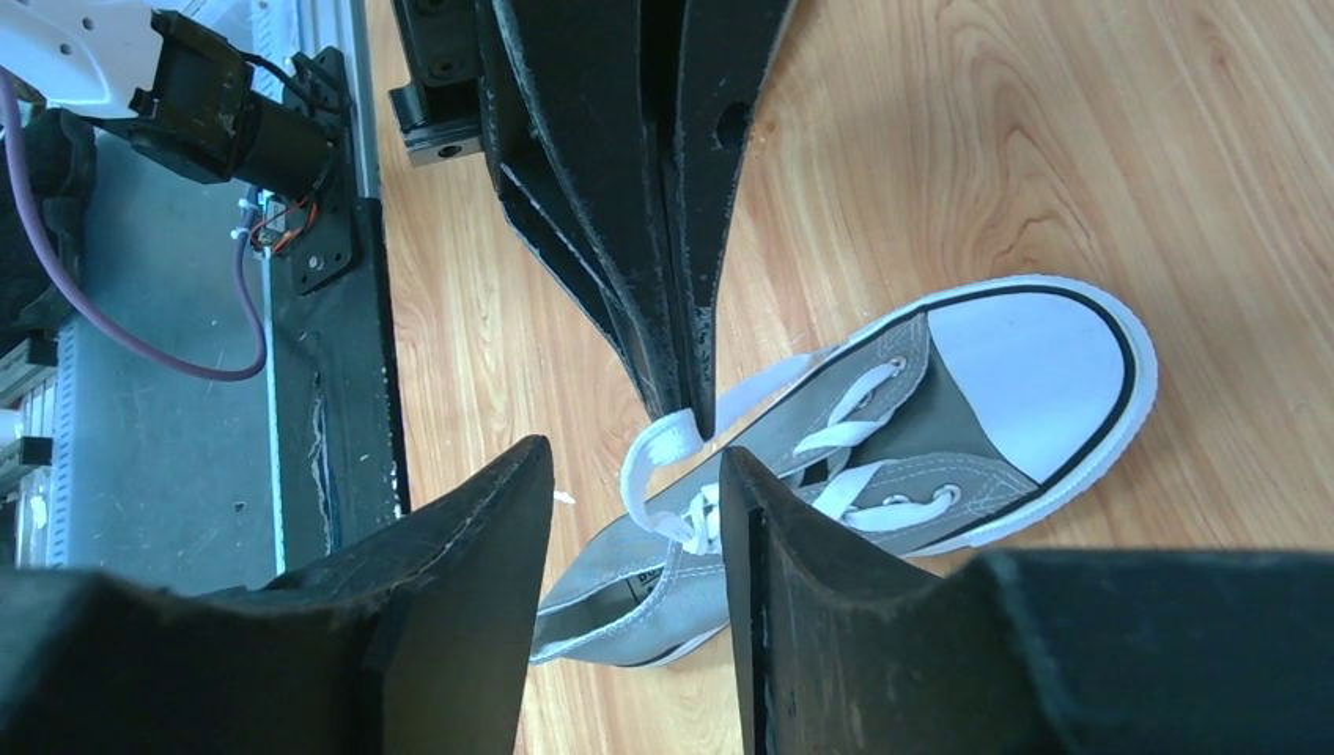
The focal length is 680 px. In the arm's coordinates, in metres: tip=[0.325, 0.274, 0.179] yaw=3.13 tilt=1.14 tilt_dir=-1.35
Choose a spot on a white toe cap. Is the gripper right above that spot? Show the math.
White toe cap: at (1026, 345)
Going straight down, the gripper lands at: (826, 483)
Gap right in the picture ≈ 0.082 m
Gap up in the picture ≈ 0.041 m
Picture right, in the arm's axes = (cos(yaw), sin(yaw)) = (cos(3.13), sin(3.13)) = (-1.000, 0.012)
Picture up, in the arm's axes = (-sin(yaw), cos(yaw)) = (-0.012, -1.000)
Move = gap right × picture right + gap up × picture up = 0.082 × (-1.000, 0.012) + 0.041 × (-0.012, -1.000) = (-0.082, -0.040) m
Target = tip + move = (0.325, 0.274) + (-0.082, -0.040) = (0.243, 0.234) m
Length of the move = √((-0.082)² + (-0.040)²) = 0.091 m
Lined up (within 0.02 m)? 0.091 ≥ 0.02, so no
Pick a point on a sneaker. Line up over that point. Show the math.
Sneaker: at (957, 420)
Going straight down, the gripper lands at: (826, 483)
Gap right in the picture ≈ 0.058 m
Gap up in the picture ≈ 0.018 m
Picture right, in the arm's axes = (cos(yaw), sin(yaw)) = (cos(3.13), sin(3.13)) = (-1.000, 0.012)
Picture up, in the arm's axes = (-sin(yaw), cos(yaw)) = (-0.012, -1.000)
Move = gap right × picture right + gap up × picture up = 0.058 × (-1.000, 0.012) + 0.018 × (-0.012, -1.000) = (-0.058, -0.017) m
Target = tip + move = (0.325, 0.274) + (-0.058, -0.017) = (0.267, 0.257) m
Length of the move = √((-0.058)² + (-0.017)²) = 0.060 m
Lined up before the move (within 0.02 m)? 0.060 ≥ 0.02, so no
